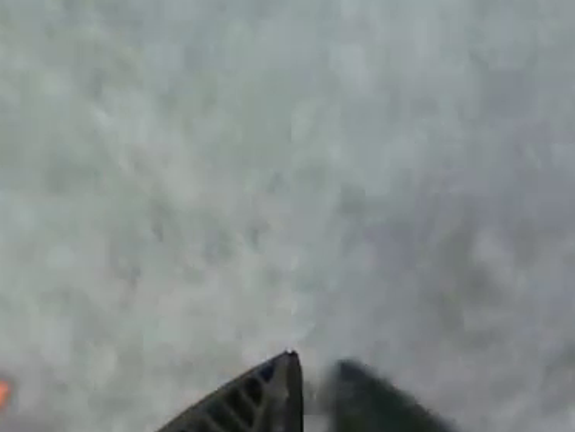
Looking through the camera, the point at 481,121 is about 253 mm away.
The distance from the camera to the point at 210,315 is 226 mm.
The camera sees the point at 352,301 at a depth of 237 mm.
